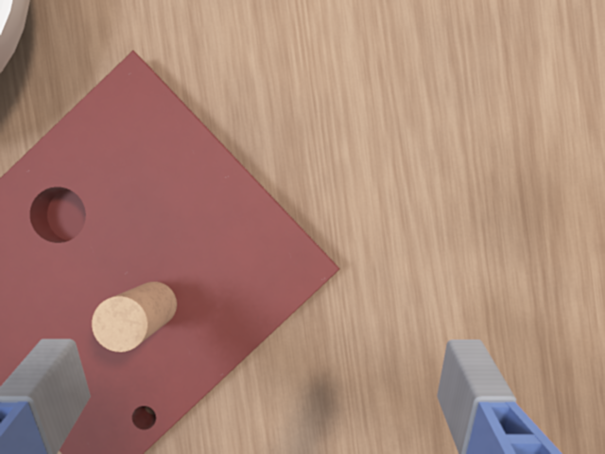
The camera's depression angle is 89 deg.
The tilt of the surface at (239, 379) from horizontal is 0 deg.
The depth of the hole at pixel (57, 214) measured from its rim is 12 mm.
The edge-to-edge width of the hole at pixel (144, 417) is 10 mm.
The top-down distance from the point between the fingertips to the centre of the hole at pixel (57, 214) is 99 mm.
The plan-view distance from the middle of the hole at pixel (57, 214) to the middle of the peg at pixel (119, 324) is 54 mm.
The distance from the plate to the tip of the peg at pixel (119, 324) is 32 mm.
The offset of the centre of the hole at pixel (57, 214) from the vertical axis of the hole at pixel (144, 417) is 91 mm.
